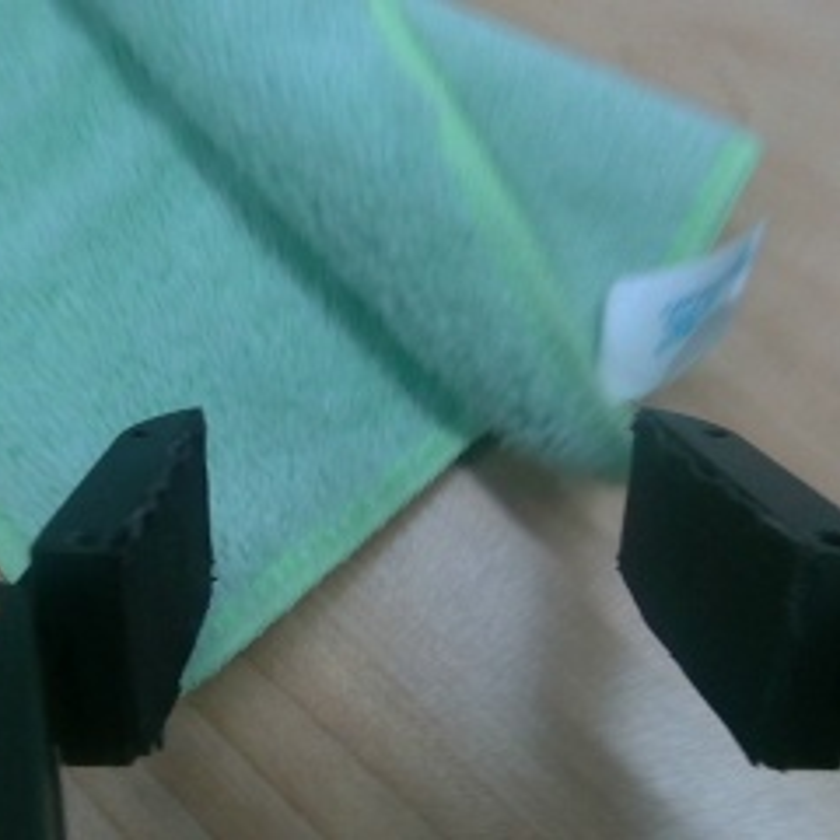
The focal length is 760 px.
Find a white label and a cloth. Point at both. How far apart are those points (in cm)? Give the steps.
White label: at (680, 316), depth ≈ 12.0 cm
Cloth: at (190, 225), depth ≈ 15.2 cm
Offset across the image ≈ 8.7 cm
Depth offset = 15.2 − 12.0 = 3.2 cm
Distance = √(offset across the image² + depth offset²) = √(8.7² + 3.2²) = 9.3 cm
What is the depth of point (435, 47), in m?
0.160
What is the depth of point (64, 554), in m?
0.066
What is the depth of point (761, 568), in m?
0.070
